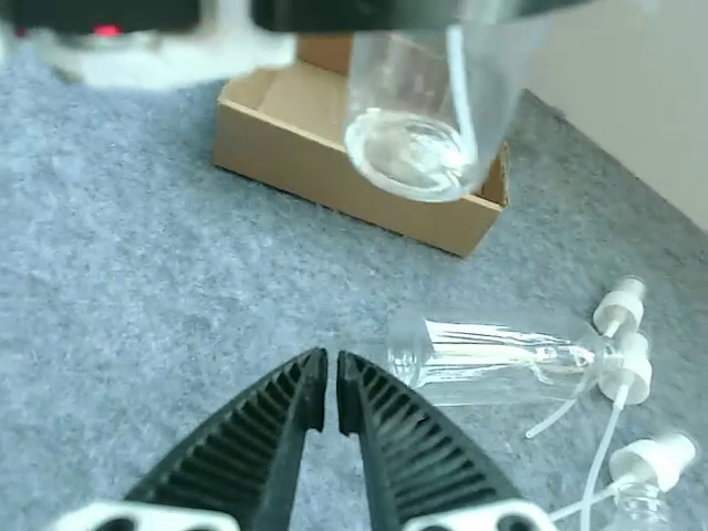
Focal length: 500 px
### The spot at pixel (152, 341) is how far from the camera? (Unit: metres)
0.197 m

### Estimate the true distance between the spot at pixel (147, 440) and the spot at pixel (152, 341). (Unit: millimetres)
40 mm

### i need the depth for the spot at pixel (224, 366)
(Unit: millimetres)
200 mm

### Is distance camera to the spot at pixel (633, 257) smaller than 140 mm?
No

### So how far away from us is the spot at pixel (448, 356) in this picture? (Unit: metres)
0.238 m

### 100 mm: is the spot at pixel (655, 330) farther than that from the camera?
Yes

